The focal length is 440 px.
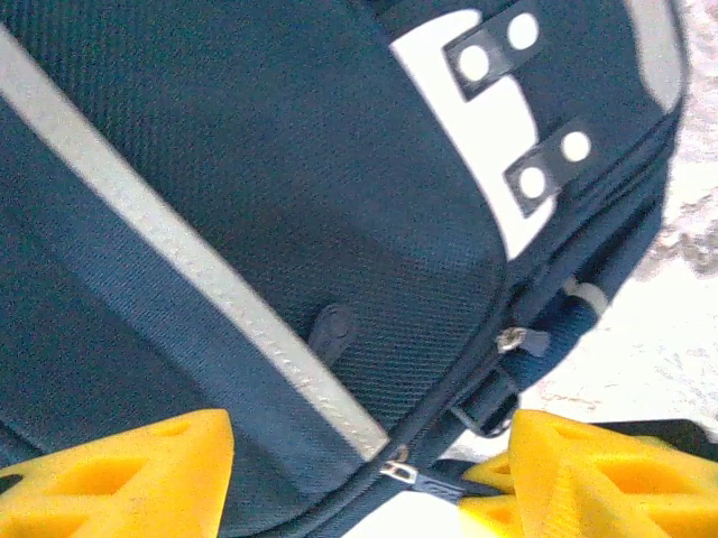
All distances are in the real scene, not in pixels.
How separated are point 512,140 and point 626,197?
3.21 inches

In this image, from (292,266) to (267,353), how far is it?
0.026 metres

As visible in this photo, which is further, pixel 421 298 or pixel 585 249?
pixel 585 249

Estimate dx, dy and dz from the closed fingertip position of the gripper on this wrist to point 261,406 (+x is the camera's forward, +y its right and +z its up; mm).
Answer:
(31, -30, -4)

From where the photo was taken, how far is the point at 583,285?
0.822 ft

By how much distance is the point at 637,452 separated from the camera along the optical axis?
0.070 meters

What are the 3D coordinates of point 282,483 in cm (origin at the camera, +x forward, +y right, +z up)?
(13.2, -2.5, -6.5)

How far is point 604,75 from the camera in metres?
0.221

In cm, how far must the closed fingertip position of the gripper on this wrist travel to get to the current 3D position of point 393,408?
5.0

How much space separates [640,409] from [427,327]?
308 mm

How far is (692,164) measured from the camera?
0.386m

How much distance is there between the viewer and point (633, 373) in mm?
354

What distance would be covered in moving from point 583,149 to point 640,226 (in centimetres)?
6.6

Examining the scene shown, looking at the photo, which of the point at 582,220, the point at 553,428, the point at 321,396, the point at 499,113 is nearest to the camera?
the point at 553,428

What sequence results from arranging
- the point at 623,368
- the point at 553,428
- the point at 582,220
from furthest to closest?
the point at 623,368 → the point at 582,220 → the point at 553,428

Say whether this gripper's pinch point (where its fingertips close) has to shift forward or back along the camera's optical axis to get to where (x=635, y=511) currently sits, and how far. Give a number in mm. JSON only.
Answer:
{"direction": "back", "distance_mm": 38}

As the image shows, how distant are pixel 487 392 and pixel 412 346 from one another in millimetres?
86

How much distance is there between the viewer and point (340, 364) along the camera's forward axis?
13.5cm

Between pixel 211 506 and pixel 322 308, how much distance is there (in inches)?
2.47

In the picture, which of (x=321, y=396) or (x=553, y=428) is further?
(x=321, y=396)

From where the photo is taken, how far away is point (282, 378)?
0.401 feet

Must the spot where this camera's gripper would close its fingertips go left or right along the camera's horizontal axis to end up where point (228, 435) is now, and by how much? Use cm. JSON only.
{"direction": "left", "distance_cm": 3.0}

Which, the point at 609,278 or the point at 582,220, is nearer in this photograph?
the point at 582,220

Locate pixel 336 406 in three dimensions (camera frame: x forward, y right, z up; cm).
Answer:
(12.6, -0.8, -3.9)

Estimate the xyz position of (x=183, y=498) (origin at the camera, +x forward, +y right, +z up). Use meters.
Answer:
(0.071, -0.029, -0.037)

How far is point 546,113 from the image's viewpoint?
203mm

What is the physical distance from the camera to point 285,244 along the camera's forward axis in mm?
129
